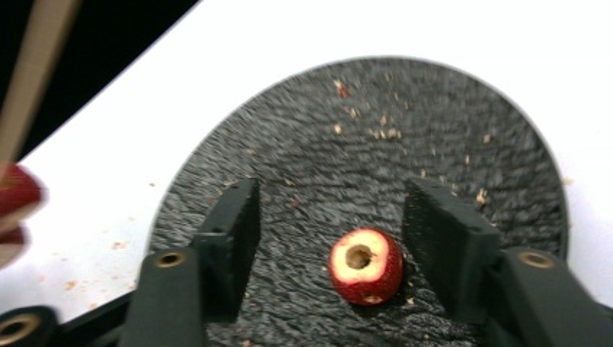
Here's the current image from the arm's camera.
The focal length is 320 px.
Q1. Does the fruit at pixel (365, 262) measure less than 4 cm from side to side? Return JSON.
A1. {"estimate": true}

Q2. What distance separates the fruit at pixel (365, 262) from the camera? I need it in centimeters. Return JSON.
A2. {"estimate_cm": 12.7}

